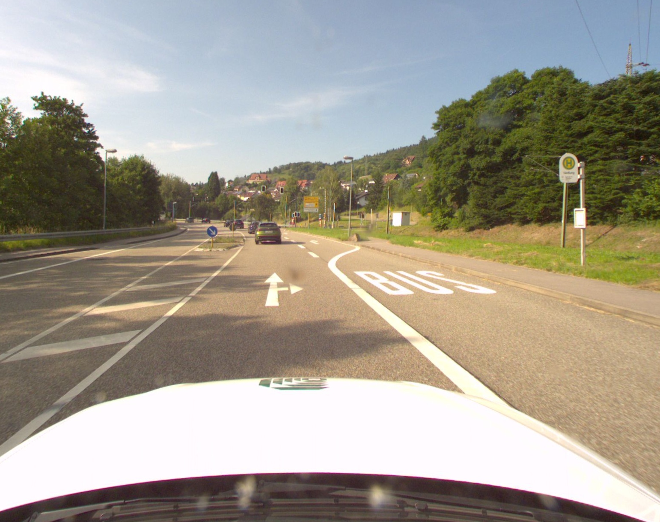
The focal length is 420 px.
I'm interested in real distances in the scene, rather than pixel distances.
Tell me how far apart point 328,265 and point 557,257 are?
7.14 metres

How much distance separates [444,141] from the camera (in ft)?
186

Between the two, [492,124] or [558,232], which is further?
[492,124]

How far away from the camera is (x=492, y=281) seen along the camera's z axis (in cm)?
1101

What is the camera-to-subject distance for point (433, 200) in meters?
60.2

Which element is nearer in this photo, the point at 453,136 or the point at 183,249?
the point at 183,249

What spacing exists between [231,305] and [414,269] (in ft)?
24.6

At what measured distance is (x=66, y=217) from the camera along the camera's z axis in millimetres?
25645

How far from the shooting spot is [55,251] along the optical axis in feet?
67.6

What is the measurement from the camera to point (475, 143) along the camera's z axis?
165 ft

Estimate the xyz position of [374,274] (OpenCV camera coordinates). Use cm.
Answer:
(123, 35, 1250)

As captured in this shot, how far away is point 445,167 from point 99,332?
182ft

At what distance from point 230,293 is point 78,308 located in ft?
9.94

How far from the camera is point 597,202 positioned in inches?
1452

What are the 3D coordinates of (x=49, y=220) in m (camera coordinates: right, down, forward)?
(-18.31, -2.51, 25.11)

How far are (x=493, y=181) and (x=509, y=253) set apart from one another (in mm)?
36548

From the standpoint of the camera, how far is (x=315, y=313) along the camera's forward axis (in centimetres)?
717

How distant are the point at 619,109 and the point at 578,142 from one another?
4.32 m

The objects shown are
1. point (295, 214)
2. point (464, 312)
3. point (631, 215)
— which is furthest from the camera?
point (295, 214)

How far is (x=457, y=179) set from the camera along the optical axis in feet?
180

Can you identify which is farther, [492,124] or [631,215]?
[492,124]

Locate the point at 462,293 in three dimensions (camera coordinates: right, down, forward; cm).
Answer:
(277, 66, 932)

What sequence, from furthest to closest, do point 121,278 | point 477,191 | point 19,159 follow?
1. point 477,191
2. point 19,159
3. point 121,278
